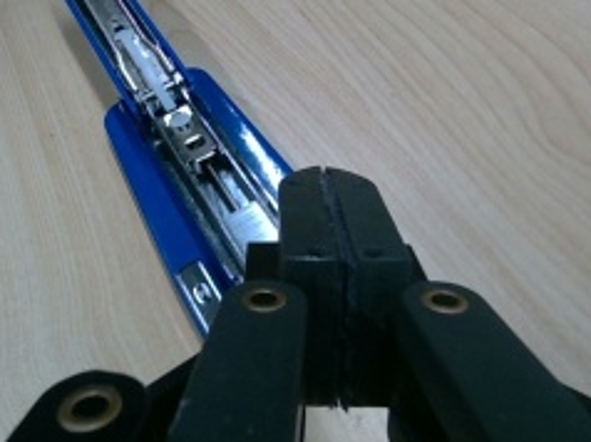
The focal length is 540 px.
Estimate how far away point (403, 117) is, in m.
0.215
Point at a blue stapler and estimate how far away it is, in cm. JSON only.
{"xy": [202, 167], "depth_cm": 17.7}
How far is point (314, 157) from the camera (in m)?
0.209
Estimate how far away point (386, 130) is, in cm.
21.3
